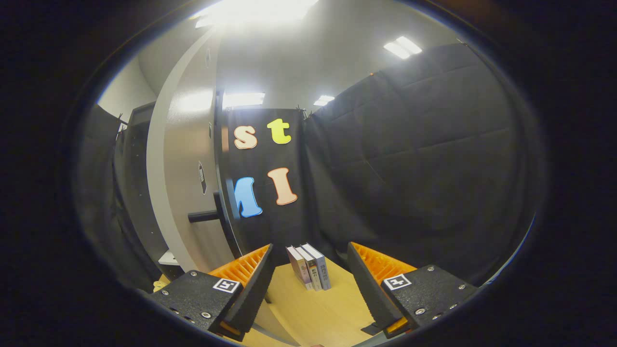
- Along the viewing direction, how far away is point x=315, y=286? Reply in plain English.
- Somewhere near 0.51 meters.
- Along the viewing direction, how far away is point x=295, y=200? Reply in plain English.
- Somewhere near 1.18 meters.
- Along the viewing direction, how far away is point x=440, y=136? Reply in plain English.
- Somewhere near 0.45 meters.
